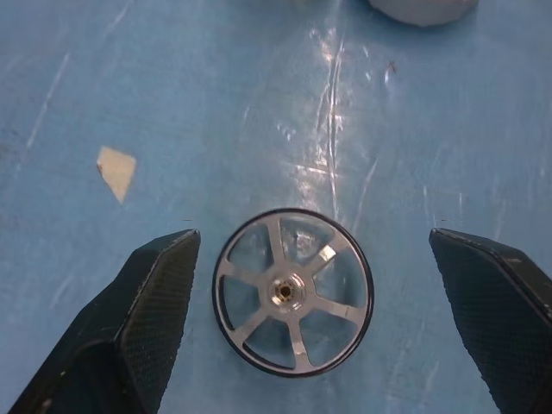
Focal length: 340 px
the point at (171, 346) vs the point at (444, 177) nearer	The point at (171, 346)
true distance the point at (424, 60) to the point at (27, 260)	29.3 centimetres
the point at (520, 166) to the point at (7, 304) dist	34.1 centimetres
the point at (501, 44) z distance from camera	23.6 centimetres
